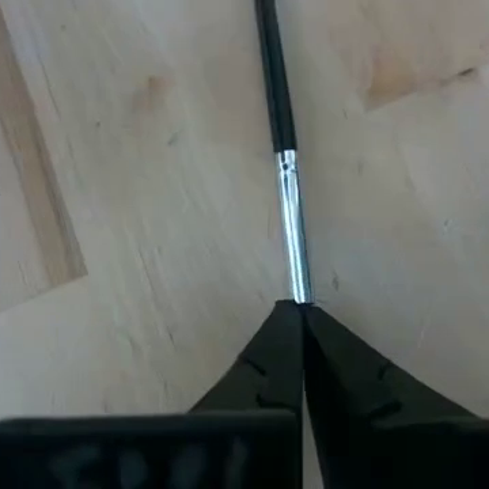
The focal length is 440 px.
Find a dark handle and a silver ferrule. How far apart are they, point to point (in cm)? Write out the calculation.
Dark handle: pixel (276, 99), depth ≈ 9.8 cm
Silver ferrule: pixel (287, 163), depth ≈ 9.7 cm
Offset across the image ≈ 1.5 cm
Depth offset = 9.8 - 9.7 = 0.1 cm
Total distance = √(offset across the image² + depth offset²) = √(1.5² + 0.1²) = 1.5 cm
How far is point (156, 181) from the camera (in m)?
0.10
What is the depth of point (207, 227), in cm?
9.6
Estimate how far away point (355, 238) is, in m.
0.09
